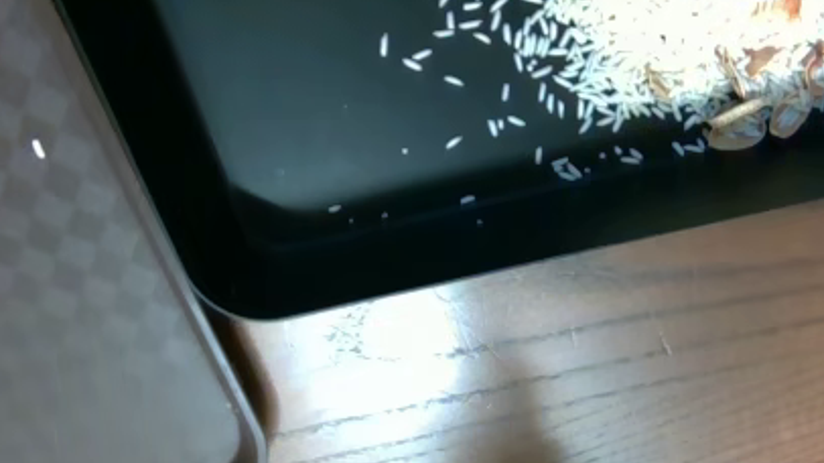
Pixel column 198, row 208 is 1.8 cm above the table.
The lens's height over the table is 23.7 cm.
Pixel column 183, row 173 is 1.6 cm above the table.
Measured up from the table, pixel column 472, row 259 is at 3.4 cm.
